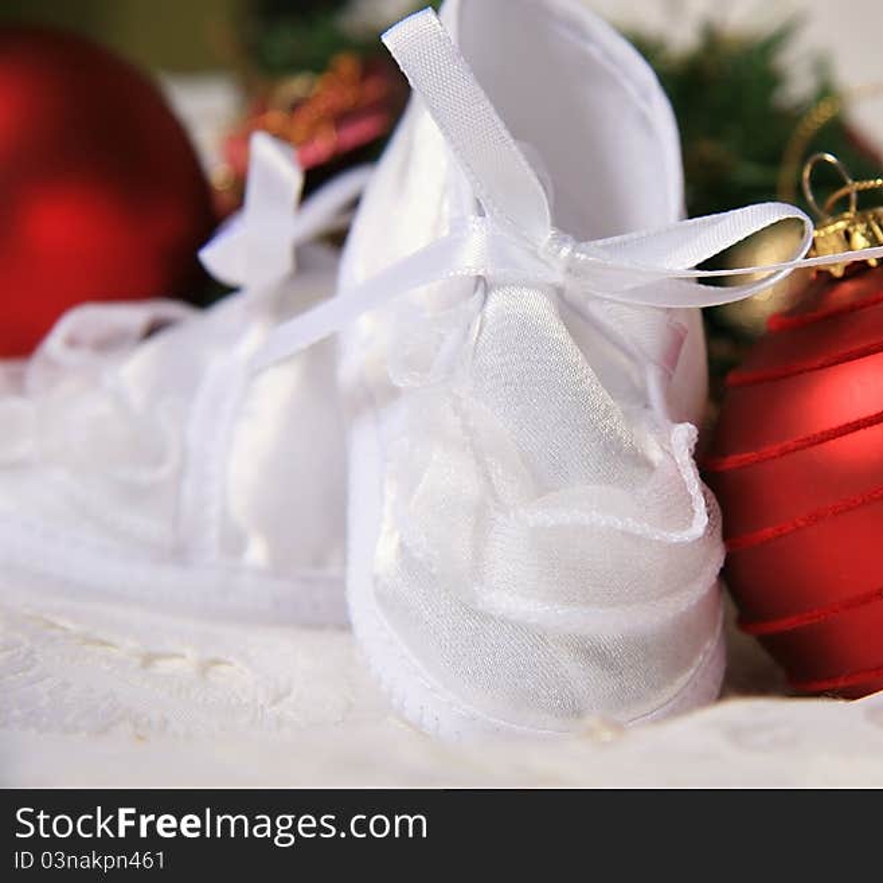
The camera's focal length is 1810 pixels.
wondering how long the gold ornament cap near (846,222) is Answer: 1.8 cm.
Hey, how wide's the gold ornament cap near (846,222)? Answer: 1.2 cm.
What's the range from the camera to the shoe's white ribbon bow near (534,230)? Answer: 25.5 cm.
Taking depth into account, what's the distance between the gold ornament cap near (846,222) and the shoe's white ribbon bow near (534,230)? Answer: 4.5 cm.
